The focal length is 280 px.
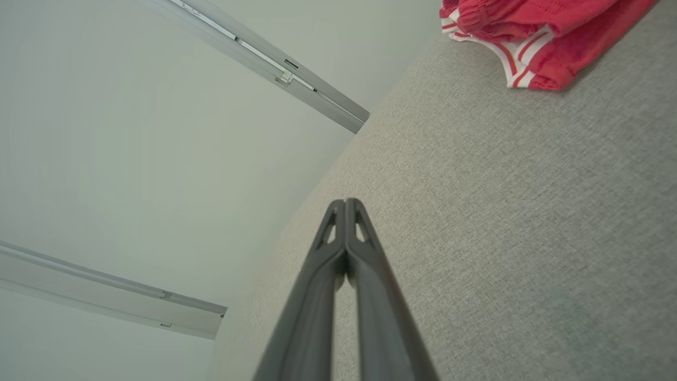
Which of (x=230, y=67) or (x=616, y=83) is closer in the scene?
(x=616, y=83)

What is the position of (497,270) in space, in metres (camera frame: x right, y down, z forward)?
(0.096, 0.048, 0.168)

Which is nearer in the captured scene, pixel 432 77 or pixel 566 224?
pixel 566 224

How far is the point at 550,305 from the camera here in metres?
0.14

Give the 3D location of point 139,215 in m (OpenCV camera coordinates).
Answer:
(-0.561, 0.071, 0.766)

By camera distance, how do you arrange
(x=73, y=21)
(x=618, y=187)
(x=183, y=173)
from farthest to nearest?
(x=183, y=173)
(x=73, y=21)
(x=618, y=187)

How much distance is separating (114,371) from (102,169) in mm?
599

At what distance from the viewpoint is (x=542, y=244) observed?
0.15 meters

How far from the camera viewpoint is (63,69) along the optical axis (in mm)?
554

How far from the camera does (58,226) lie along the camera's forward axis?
762mm

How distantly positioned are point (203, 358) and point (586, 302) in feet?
3.63

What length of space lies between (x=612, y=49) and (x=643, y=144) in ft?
0.24

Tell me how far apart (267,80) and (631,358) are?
2.159ft

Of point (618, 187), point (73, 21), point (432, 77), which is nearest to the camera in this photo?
point (618, 187)

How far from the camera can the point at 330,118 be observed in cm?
67.8

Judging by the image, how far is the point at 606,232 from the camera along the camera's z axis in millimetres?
133

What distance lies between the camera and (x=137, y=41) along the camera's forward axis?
1.779ft

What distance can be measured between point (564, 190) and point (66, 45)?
33.08 inches

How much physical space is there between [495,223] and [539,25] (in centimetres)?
13.7

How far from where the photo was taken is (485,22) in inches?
7.40

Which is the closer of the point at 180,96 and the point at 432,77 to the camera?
the point at 432,77

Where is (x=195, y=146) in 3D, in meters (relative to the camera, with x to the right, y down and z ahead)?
(-0.358, -0.108, 0.683)

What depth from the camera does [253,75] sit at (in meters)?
0.60
